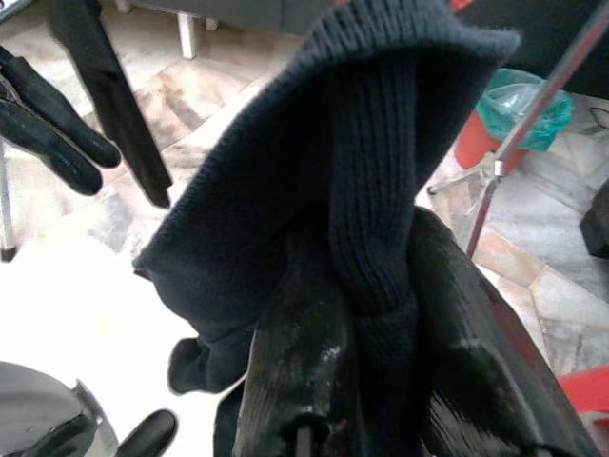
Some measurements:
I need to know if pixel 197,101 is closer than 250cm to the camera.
yes
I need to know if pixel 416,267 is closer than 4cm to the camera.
no
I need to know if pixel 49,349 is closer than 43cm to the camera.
no
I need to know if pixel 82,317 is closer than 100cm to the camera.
yes
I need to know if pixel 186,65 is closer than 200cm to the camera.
yes
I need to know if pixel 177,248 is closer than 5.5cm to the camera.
no
